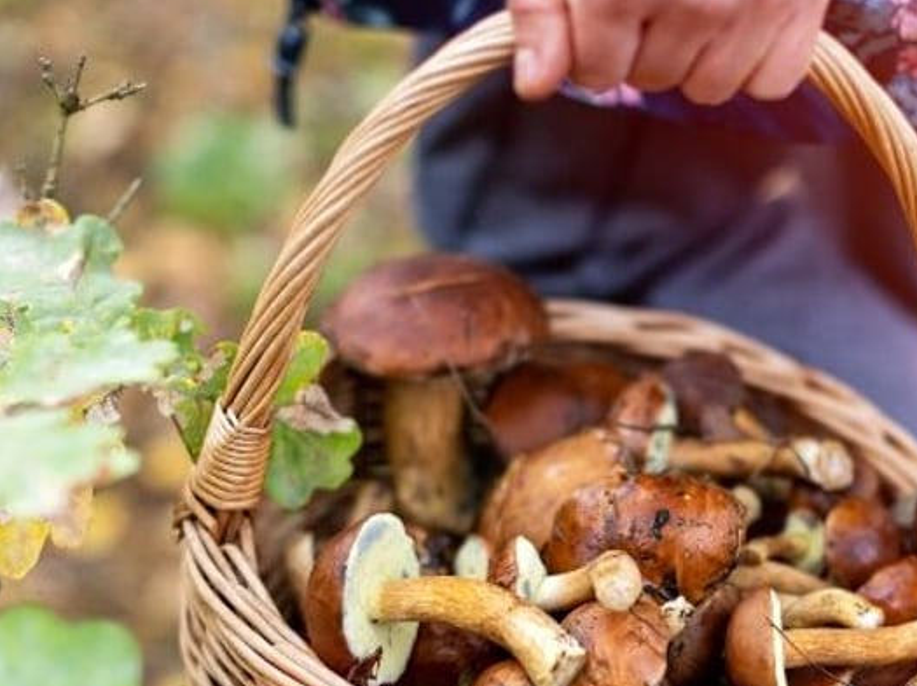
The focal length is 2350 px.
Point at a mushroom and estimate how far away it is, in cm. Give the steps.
Location: (434, 367)
Edges: (427, 524), (434, 252)
Size in the image = √((434 - 427)² + (524 - 252)²) = 272 px
Physical size ≈ 11.3 cm
Depth = focal length × physical size / size in the image = 2350 × 11.3 / 272 = 97.6 cm
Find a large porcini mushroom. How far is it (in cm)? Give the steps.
Location: (399, 601)
Edges: (308, 583), (584, 653)
Size in the image = √((584 - 308)² + (653 - 583)²) = 285 px
Physical size ≈ 10.5 cm
Depth = focal length × physical size / size in the image = 2350 × 10.5 / 285 = 86.6 cm
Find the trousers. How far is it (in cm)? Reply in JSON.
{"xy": [848, 320], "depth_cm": 114.4}
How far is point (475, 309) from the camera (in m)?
0.964
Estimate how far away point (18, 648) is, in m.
0.689
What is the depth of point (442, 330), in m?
0.956
